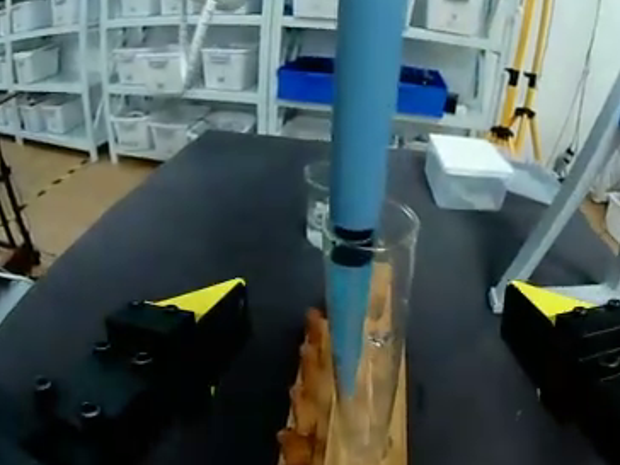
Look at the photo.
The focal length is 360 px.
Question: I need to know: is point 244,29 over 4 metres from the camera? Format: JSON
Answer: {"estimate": false}

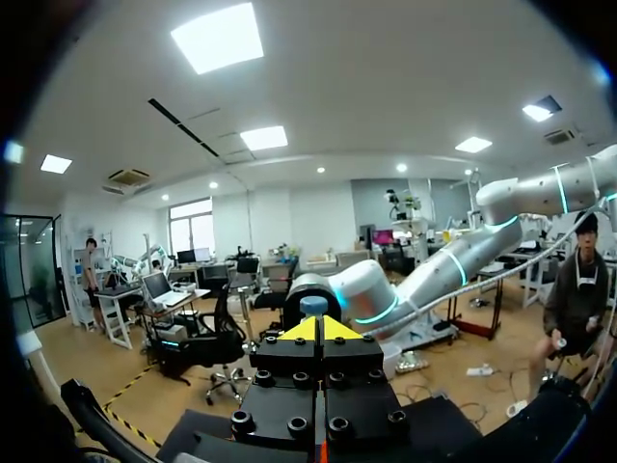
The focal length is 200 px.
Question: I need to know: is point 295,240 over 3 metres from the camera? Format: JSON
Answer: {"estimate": true}

